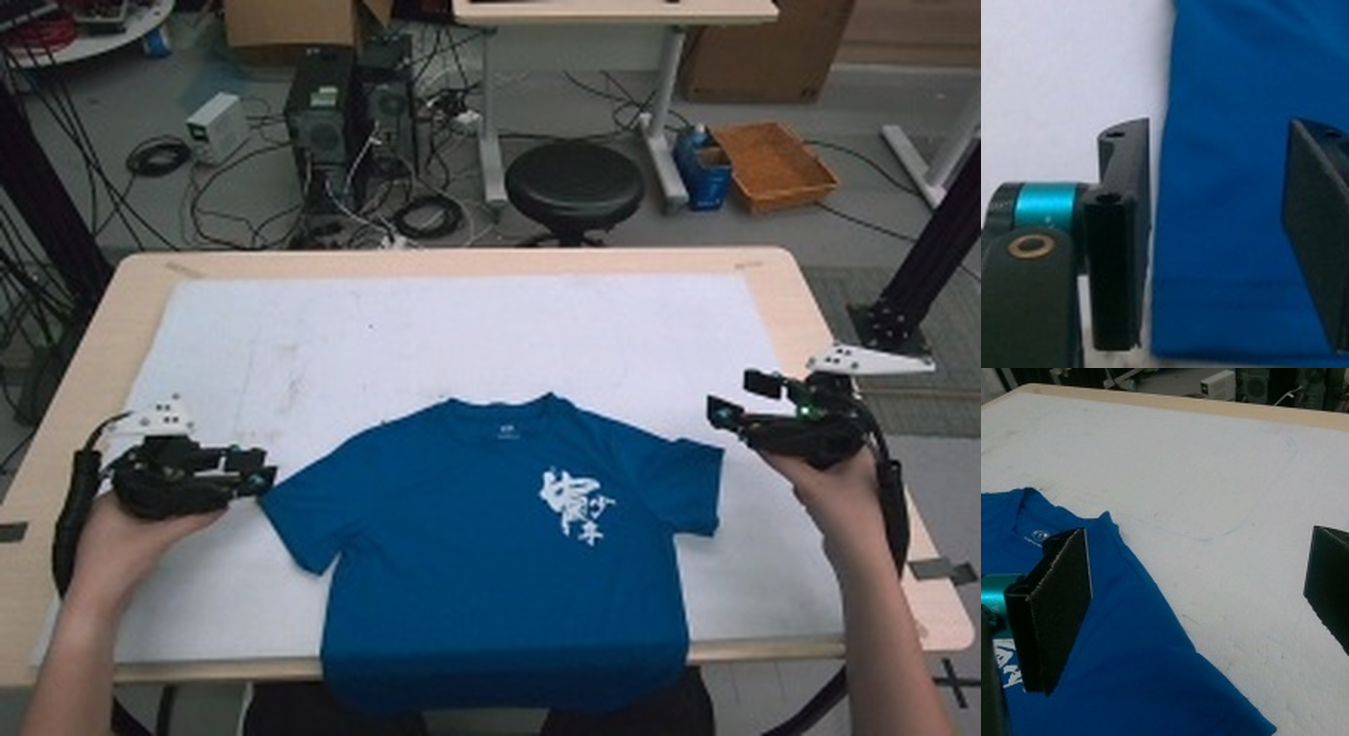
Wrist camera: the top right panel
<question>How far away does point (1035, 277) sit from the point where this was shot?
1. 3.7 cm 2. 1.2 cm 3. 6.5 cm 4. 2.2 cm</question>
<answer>3</answer>
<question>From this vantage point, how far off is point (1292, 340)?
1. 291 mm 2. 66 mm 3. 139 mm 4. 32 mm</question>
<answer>3</answer>
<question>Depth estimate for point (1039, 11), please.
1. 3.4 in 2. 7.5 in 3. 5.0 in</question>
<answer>2</answer>
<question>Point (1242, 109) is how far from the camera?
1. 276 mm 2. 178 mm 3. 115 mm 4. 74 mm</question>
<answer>2</answer>
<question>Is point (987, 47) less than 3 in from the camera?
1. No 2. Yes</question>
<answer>1</answer>
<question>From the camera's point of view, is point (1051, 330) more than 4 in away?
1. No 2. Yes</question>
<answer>1</answer>
